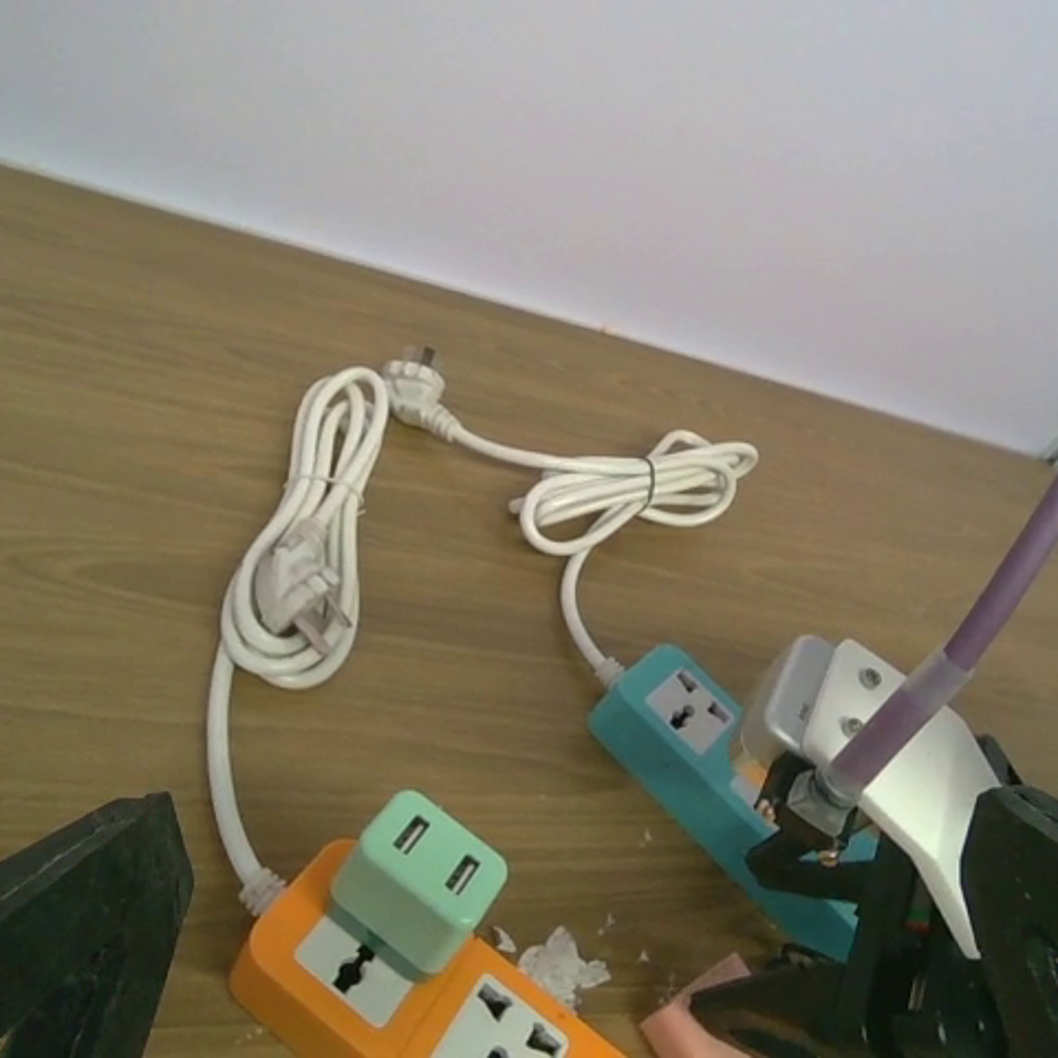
The breadth of the green USB charger block is about 3.8 cm.
